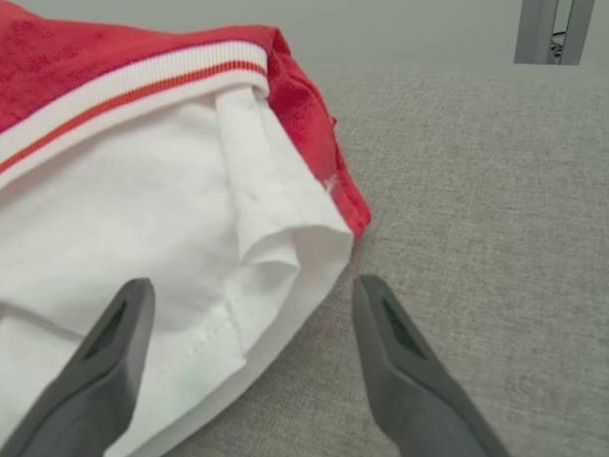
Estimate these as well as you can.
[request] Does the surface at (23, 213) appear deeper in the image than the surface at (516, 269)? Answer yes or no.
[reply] No.
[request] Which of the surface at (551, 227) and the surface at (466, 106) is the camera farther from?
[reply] I'd go with the surface at (466, 106).
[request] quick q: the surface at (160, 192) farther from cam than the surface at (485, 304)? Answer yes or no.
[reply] No.
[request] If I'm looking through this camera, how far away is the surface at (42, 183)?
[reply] 12.8 centimetres from the camera.
